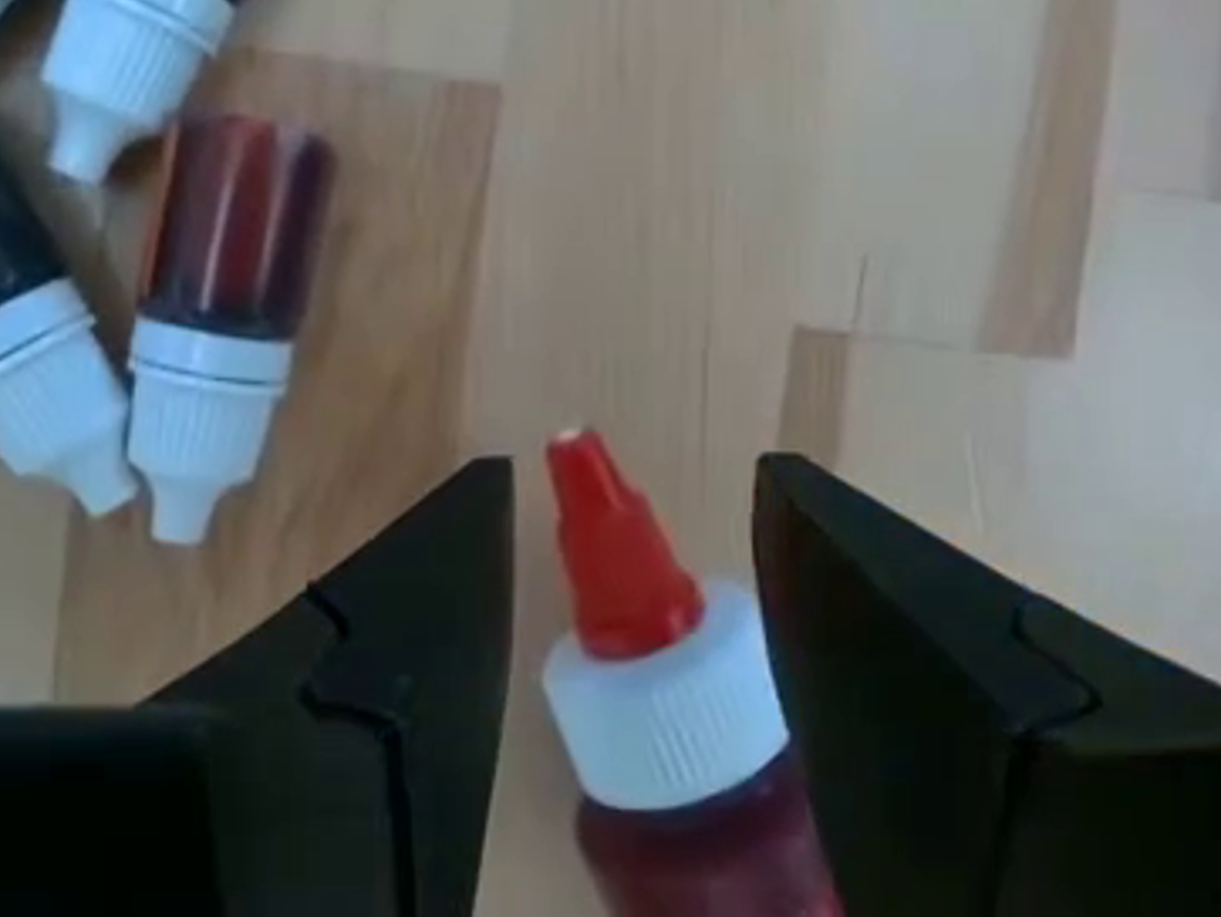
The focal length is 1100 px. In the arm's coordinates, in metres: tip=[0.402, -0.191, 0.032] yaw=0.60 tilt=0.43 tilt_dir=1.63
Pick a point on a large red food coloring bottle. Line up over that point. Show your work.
Large red food coloring bottle: pixel (659, 686)
Spot straight below the gripper: (602, 490)
Gap right in the picture ≈ 0.004 m
Gap up in the picture ≈ -0.020 m
Picture right, in the arm's axes = (cos(yaw), sin(yaw)) = (cos(0.60), sin(0.60)) = (0.825, 0.565)
Picture up, in the arm's axes = (-sin(yaw), cos(yaw)) = (-0.565, 0.825)
Move = gap right × picture right + gap up × picture up = 0.004 × (0.825, 0.565) + (-0.020) × (-0.565, 0.825) = (0.015, -0.014) m
New position = tip + move = (0.402, -0.191) + (0.015, -0.014) = (0.417, -0.205) m
Distance to move = √(0.015² + (-0.014)²) = 0.021 m
Lined up already (within 0.02 m)? 0.021 ≥ 0.02, so no
